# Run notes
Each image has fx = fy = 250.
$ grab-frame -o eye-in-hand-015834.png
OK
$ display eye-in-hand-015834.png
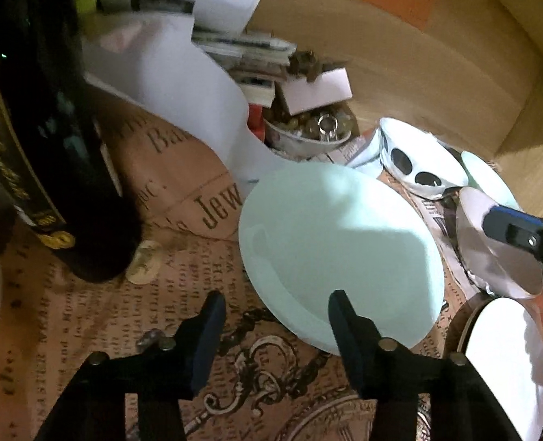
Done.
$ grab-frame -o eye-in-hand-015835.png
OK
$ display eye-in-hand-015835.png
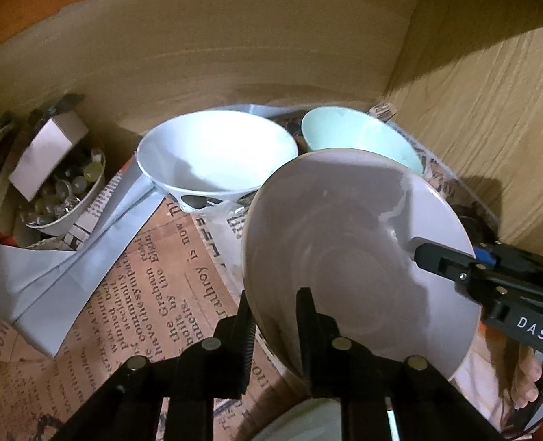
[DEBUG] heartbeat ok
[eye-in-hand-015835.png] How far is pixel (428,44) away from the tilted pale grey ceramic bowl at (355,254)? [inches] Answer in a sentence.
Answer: A string stretched from pixel (428,44) to the tilted pale grey ceramic bowl at (355,254) would measure 12.9 in.
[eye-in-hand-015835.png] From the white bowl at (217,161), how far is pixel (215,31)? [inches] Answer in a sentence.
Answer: The actual distance between the white bowl at (217,161) and pixel (215,31) is close to 5.7 in.
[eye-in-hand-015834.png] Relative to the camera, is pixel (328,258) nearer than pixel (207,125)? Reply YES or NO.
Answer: NO.
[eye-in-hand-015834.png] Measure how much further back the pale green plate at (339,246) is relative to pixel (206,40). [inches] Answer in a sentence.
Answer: The front-to-back separation from pixel (206,40) back to the pale green plate at (339,246) is 2.5 in.
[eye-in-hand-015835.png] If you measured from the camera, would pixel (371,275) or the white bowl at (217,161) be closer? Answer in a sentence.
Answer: Pixel (371,275) and the white bowl at (217,161) differ in depth, and the closer of them is pixel (371,275).
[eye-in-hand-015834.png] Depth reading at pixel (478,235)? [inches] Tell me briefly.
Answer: The depth at pixel (478,235) is 6.5 in.
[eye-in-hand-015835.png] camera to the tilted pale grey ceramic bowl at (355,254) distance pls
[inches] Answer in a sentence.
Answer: The photo places the tilted pale grey ceramic bowl at (355,254) at a depth of 7.0 in.
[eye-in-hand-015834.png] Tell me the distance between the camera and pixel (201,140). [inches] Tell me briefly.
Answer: Pixel (201,140) is at a depth of 6.1 in.
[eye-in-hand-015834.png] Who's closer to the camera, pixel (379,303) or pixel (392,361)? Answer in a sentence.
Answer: Comparing how far pixel (379,303) and pixel (392,361) are from the camera, the nearer is pixel (392,361).
